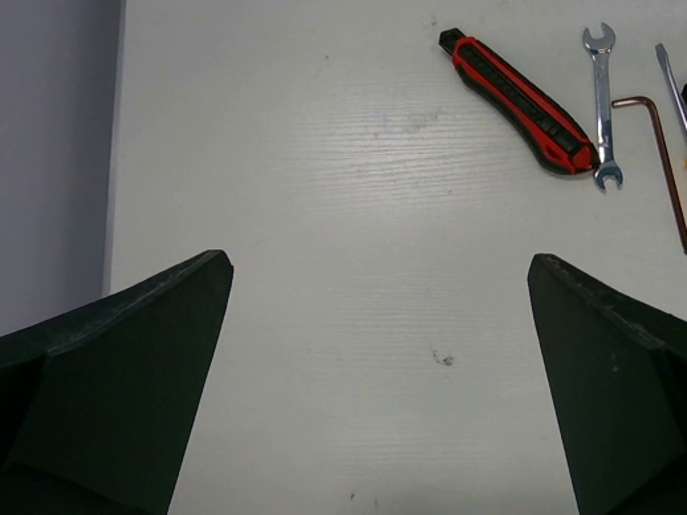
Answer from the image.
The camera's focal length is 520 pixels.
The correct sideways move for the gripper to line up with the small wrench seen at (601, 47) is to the right.
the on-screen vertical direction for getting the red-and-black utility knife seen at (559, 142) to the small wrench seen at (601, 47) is up
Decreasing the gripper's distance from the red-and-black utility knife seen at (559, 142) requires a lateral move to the right.
